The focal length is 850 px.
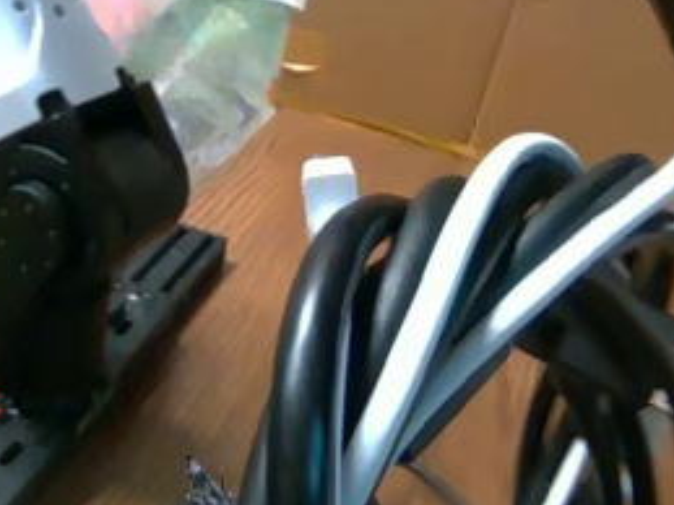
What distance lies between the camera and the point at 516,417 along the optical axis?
0.51 metres

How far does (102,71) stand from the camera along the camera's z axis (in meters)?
0.33

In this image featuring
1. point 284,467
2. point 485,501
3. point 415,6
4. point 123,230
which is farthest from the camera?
point 415,6

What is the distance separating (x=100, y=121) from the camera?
1.065 feet

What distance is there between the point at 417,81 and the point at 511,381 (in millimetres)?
422

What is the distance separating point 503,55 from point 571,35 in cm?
6.5

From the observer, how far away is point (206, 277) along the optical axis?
548 millimetres

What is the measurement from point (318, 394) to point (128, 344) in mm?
375

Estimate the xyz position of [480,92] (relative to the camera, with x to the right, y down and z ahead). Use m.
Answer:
(0.142, -0.162, 0.871)

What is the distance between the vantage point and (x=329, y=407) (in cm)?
7.9

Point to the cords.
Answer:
(469, 352)

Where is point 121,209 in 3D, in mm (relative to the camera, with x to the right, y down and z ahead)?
(-85, -17, 324)

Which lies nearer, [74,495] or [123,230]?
[123,230]

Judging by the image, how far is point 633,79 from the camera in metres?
0.83

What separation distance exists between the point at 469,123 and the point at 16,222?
0.64 metres

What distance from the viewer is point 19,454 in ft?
1.17

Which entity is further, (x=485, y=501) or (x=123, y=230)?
(x=485, y=501)

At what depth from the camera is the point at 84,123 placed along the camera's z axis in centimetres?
31.4
